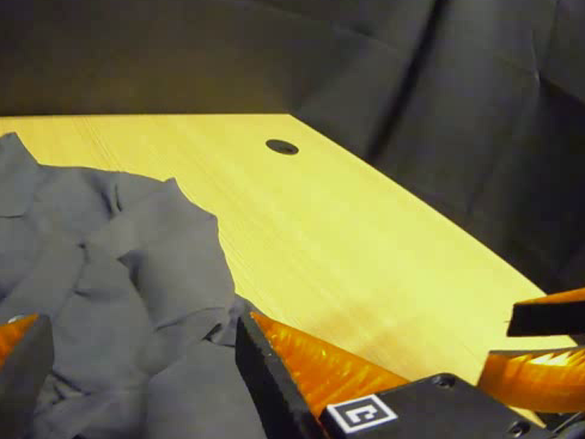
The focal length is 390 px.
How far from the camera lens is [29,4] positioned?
0.28 m

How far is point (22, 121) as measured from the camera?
15.10 inches

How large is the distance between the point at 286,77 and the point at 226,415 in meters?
0.58

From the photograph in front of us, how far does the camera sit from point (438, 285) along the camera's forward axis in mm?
429

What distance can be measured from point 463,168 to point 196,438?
620 millimetres

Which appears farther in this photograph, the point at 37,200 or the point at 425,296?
the point at 425,296

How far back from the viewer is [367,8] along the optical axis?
59.5 cm

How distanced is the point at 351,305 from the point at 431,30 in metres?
0.61

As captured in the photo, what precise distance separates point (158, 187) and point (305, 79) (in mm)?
406

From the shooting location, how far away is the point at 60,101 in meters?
0.41

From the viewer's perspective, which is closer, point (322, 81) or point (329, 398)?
point (329, 398)

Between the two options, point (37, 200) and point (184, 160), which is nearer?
point (37, 200)

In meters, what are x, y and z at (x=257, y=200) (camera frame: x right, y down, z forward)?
(-0.039, -0.024, 0.432)

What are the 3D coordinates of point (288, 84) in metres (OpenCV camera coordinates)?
(0.004, -0.263, 0.635)

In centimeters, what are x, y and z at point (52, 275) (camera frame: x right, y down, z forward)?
(-16.0, 5.1, 22.5)

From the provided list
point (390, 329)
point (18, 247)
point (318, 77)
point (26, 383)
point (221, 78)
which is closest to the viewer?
point (26, 383)

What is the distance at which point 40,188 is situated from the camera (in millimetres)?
295

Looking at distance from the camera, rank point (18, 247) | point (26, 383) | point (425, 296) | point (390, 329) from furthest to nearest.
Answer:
point (425, 296) → point (390, 329) → point (18, 247) → point (26, 383)

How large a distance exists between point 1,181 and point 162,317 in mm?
214

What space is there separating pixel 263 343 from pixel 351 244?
30.8 centimetres

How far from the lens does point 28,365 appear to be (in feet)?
0.30

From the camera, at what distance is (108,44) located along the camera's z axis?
15.00 inches

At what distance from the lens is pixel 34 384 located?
0.10m
